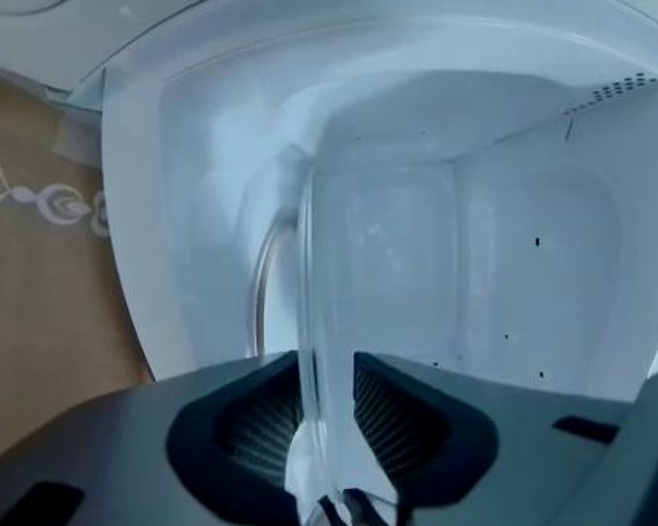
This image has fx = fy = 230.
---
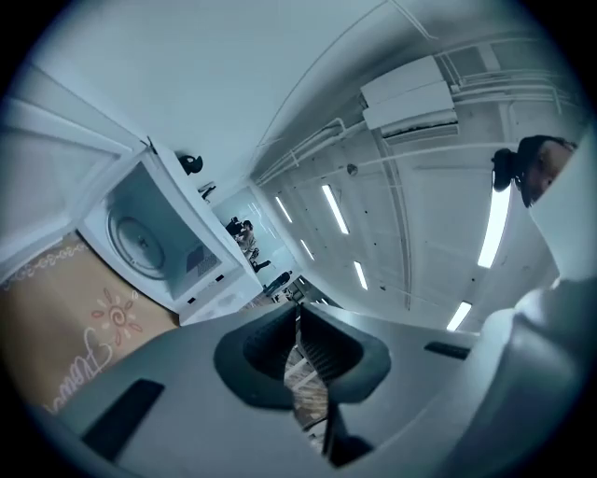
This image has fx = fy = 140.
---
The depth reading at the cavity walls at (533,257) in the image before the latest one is 0.157 m.
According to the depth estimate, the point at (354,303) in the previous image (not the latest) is 0.326 m from the camera.
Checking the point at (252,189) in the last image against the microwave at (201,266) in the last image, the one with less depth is the microwave at (201,266) in the last image.
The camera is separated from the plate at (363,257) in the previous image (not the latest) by 0.313 m.
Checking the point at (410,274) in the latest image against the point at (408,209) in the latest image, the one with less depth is the point at (408,209) in the latest image.
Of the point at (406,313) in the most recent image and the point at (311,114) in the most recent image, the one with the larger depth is the point at (406,313) in the most recent image.
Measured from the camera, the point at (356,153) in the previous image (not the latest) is 0.234 m away.
